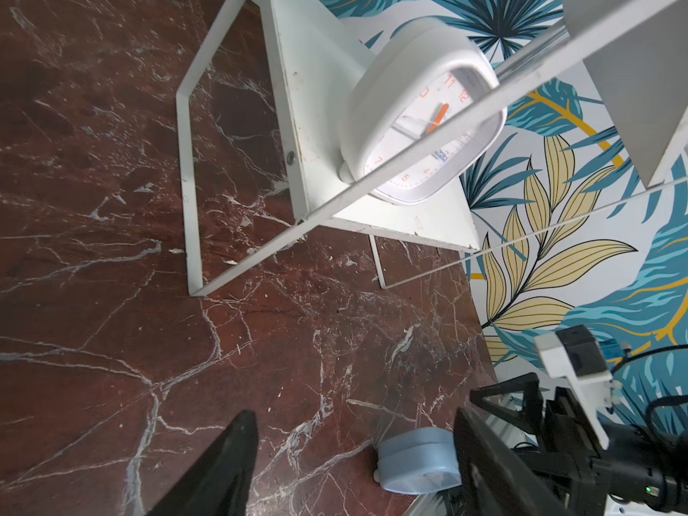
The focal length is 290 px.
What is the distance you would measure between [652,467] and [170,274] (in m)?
0.436

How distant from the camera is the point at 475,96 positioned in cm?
16.2

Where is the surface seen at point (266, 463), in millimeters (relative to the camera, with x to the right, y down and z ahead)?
(-68, 170, 259)

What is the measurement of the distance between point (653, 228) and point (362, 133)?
72.1cm

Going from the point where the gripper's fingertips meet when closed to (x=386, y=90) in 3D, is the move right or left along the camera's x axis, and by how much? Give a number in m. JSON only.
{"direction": "right", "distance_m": 0.018}

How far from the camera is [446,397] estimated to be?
505mm

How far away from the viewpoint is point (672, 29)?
0.430ft

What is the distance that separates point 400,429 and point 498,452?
1.216 feet

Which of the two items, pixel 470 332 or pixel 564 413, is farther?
pixel 470 332

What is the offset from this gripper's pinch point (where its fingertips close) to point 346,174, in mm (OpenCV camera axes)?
(-2, -100, 90)

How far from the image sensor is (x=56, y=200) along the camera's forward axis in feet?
0.704

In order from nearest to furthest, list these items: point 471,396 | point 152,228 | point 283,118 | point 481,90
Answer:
point 481,90 → point 283,118 → point 152,228 → point 471,396

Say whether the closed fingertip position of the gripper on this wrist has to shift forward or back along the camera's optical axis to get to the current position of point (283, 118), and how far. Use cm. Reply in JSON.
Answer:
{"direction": "forward", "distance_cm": 7.9}

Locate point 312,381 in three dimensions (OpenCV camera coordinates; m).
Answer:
(-0.034, 0.127, 0.320)

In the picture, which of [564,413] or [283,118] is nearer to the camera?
[283,118]

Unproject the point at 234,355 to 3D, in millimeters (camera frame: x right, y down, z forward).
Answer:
(-99, 83, 269)

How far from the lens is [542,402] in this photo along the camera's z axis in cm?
31.8

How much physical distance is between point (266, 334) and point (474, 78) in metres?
0.264

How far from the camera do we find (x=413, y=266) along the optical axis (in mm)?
566

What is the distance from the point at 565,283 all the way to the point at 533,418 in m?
0.456

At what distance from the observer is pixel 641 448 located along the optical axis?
0.242 metres

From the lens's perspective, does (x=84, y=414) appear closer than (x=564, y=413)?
Yes

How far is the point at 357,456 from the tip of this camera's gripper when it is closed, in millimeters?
286

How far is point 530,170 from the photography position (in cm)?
70.4

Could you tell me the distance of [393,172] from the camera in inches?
4.99

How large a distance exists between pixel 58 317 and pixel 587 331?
1.327 ft

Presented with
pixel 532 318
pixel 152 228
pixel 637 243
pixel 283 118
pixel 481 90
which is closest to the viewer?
pixel 481 90
